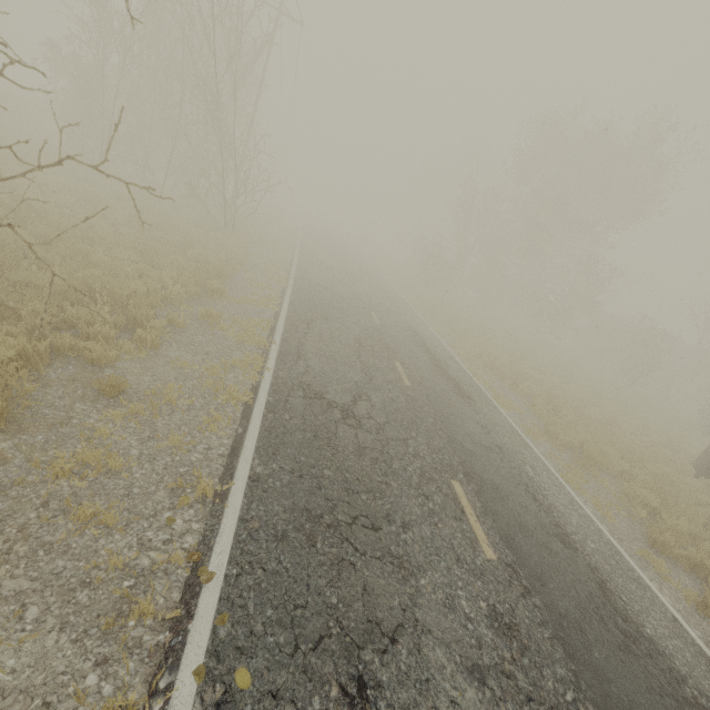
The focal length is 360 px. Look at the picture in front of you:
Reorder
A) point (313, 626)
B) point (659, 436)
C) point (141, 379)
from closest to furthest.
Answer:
1. point (313, 626)
2. point (141, 379)
3. point (659, 436)

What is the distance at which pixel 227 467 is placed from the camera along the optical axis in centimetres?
485

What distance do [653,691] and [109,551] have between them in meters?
6.30

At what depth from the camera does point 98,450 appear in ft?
14.0

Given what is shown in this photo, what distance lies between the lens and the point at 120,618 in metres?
3.03

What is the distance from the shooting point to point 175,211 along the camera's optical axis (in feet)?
61.4

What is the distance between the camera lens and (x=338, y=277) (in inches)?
760

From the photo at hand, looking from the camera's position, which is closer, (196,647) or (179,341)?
(196,647)

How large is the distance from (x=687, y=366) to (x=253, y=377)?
110 feet

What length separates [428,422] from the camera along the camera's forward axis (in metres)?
8.07

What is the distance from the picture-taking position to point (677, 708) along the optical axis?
4133 mm

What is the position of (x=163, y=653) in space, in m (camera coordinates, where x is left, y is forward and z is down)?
(1.56, 2.89, 2.44)

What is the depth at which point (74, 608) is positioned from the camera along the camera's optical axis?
117 inches

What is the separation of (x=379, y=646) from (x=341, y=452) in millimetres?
2778

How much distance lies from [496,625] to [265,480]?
3.25 m

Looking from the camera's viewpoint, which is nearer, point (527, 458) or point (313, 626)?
point (313, 626)

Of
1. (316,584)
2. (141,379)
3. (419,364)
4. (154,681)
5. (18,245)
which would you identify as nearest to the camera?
(154,681)

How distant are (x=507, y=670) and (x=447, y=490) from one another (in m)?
2.54

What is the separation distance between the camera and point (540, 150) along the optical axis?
2809cm

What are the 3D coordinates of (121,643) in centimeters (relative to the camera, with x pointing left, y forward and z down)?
(185, 281, 228)
